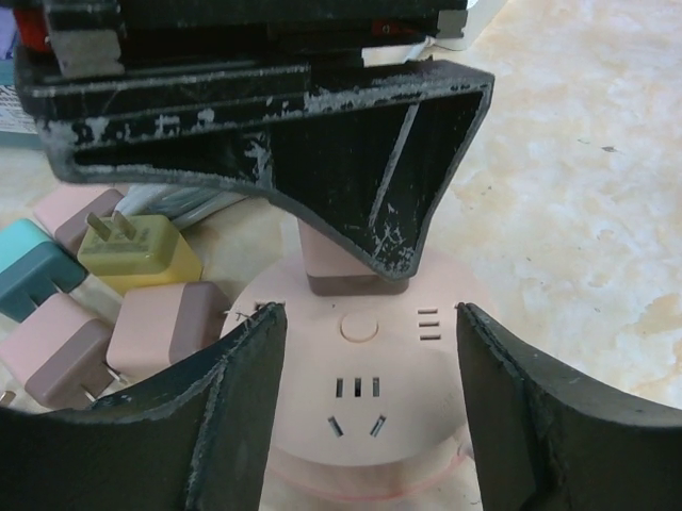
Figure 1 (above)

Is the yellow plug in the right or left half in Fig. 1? left
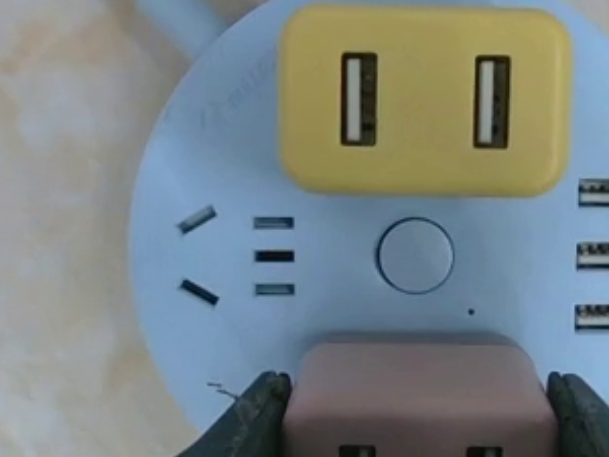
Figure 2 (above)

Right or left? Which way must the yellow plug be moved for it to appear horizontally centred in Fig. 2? left
